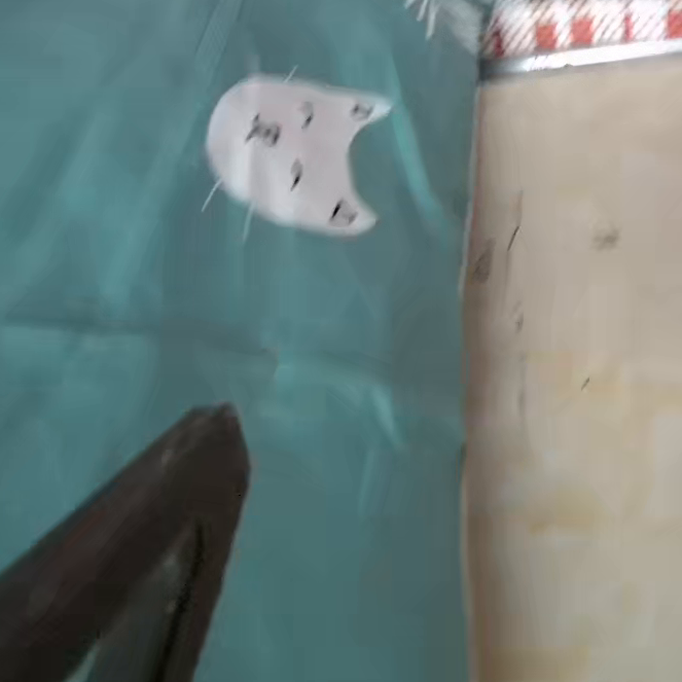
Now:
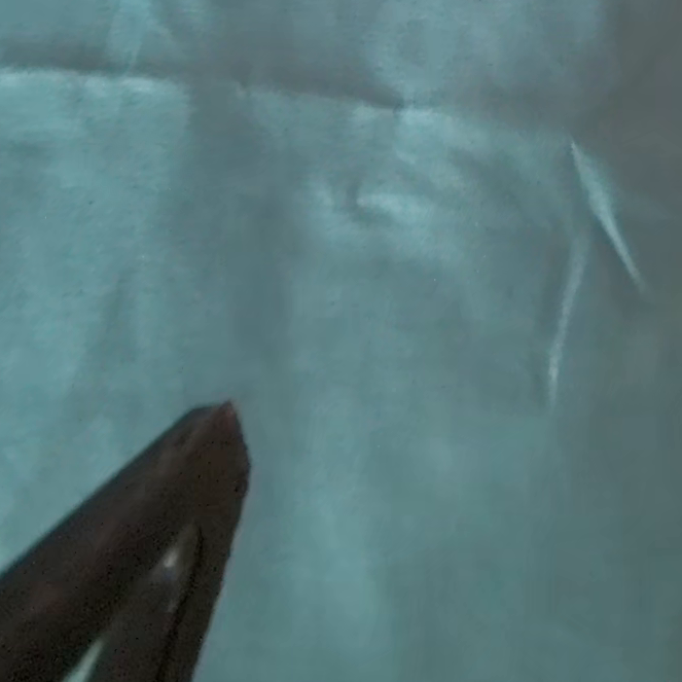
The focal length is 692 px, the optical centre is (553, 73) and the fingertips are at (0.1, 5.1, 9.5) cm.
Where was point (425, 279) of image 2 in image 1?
[291, 454]
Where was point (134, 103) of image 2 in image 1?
[118, 351]
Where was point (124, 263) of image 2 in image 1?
[112, 446]
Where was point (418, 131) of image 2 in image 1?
[286, 374]
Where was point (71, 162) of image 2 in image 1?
[71, 385]
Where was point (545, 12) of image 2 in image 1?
[357, 316]
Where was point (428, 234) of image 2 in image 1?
[292, 429]
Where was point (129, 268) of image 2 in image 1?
[115, 448]
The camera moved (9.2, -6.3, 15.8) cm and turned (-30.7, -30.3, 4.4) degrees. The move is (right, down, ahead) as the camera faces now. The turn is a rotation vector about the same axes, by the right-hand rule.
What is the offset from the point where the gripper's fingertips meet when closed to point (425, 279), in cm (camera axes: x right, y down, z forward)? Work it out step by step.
Match in image 1: (291, 454)
Lens distortion: small
Without the rotation = (291, 454) rotated by (30.7, 30.3, -4.4) degrees = (698, 40)
Shift in x = 698 - 425 = 273 px
Pixels from centre = 698 - 553 = 145 px
Depth = (focal length · move right - pixels from centre · move ahead) / shift = (692 · 9.2 - 145 · 15.8) / 273 = (6366.4 - 2291) / 273 = 4075.4 / 273 = 14.9 cm
Right of the camera ≈ -2.8 cm
Down from the camera ≈ 4.1 cm
Offset = (right, down, depth) - fingertips = (-2.8, 4.1, 14.9) - (0.1, 5.1, 9.5) = (-2.9, -1.0, 5.4) cm
If I closed now, would that point be between the fingertips? no
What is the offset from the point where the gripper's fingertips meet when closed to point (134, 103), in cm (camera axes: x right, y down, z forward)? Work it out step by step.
Match in image 1: (118, 351)
Lens distortion: small
Without the rotation = (118, 351) rotated by (30.7, 30.3, -4.4) degrees = (553, -40)
Shift in x = 553 - 134 = 419 px
Pixels from centre = 553 - 553 = 0 px
Depth = (focal length · move right - pixels from centre · move ahead) / shift = (692 · 9.2 - 0 · 15.8) / 419 = (6366.4 - 0) / 419 = 6366.4 / 419 = 15.2 cm
Right of the camera = (x - centre x) · depth / focal length = (134 - 553) · 15.2 / 692 = -9.2 cm
Down from the camera = (y - centre y) · depth / focal length = (103 - 73) · 15.2 / 692 = 0.7 cm
Offset = (right, down, depth) - fingertips = (-9.2, 0.7, 15.2) - (0.1, 5.1, 9.5) = (-9.3, -4.4, 5.7) cm
If I closed now, would that point be between the fingertips? no
